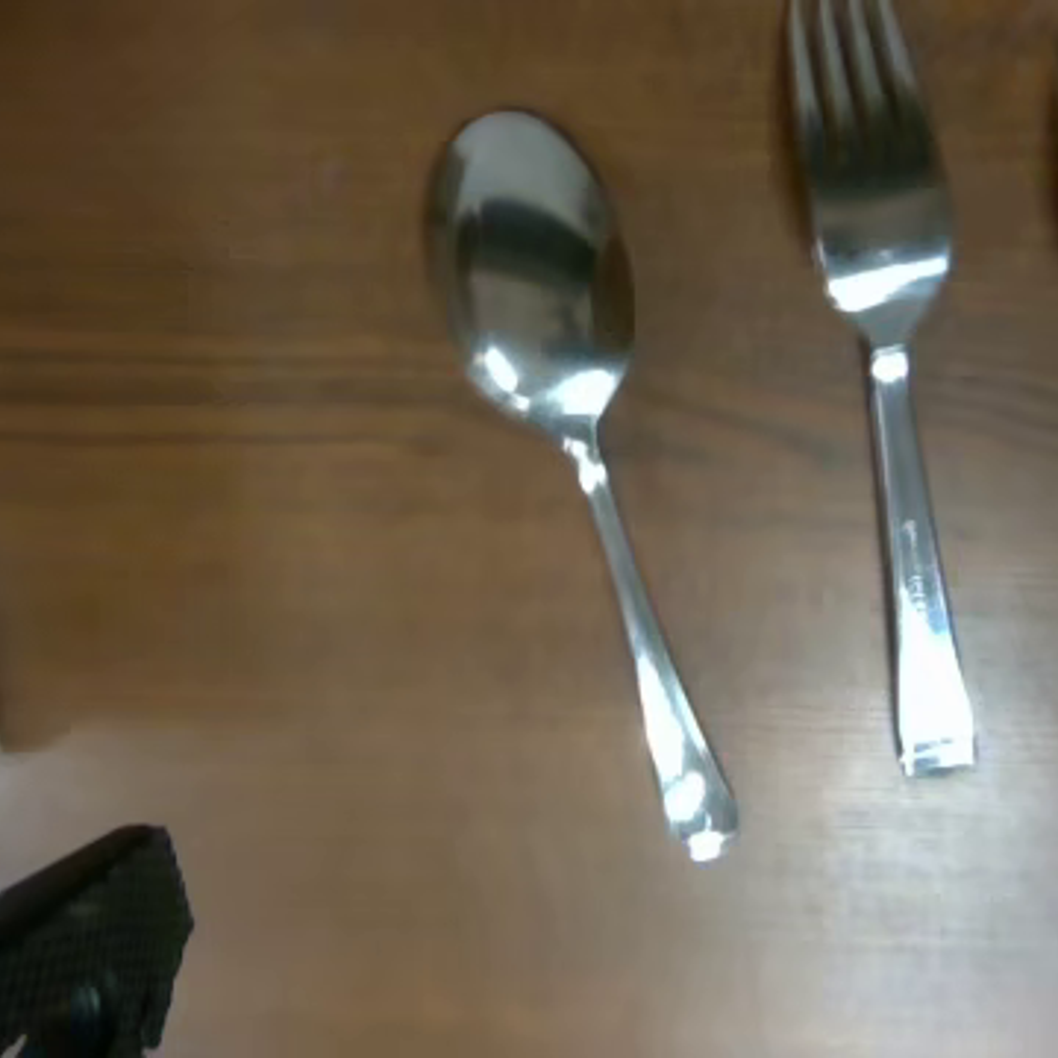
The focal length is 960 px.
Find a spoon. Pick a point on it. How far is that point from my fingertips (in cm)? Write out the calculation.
Where the fingertips would meet: at (624, 875), depth ≈ 9.5 cm
Spoon: at (521, 224), depth ≈ 20.3 cm
Ahead = object depth - fingertip depth = 20.3 - 9.5 = 10.8 cm
Right of the fingertips ≈ -2.2 cm
Down from the fingertips ≈ -9.9 cm
Total distance = √(ahead² + right² + down²) = √(10.8² + (-2.2)² + (-9.9)²) = 14.8 cm
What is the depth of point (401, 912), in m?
0.273
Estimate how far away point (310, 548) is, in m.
0.233
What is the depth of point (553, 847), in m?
0.264
